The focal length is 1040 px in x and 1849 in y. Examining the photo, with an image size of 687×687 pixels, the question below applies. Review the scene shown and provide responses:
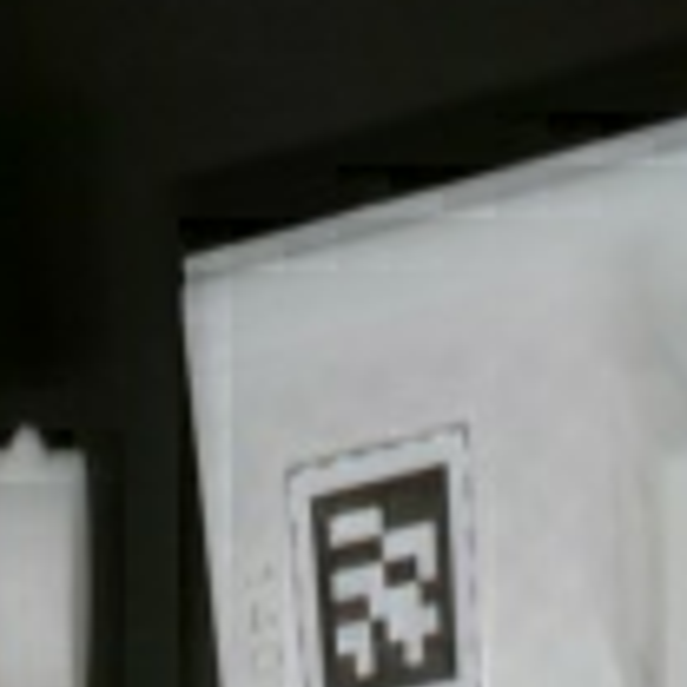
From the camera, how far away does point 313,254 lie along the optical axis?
14.7cm

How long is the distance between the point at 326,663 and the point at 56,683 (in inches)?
1.80

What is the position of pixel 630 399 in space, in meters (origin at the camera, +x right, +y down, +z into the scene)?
(0.039, 0.004, 0.148)

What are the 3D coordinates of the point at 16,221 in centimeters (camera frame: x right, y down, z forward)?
(-4.8, -1.0, 15.0)

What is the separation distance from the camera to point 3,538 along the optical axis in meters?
0.120

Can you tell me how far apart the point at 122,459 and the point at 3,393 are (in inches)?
0.74

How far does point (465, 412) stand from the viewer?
0.150m

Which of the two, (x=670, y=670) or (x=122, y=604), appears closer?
(x=670, y=670)

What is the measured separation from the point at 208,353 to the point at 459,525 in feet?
0.128

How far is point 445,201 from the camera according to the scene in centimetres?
15.1

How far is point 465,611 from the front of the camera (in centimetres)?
15.5

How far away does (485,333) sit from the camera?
14.8cm

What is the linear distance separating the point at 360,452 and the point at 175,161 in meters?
0.036

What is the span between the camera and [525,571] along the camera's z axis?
15.5 centimetres

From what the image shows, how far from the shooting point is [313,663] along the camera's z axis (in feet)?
0.504

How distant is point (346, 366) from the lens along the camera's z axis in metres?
0.147

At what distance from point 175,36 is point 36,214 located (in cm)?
2.5

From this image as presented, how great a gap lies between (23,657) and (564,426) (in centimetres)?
7.7

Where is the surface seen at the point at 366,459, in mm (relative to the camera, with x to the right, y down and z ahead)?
(3, 9, 149)
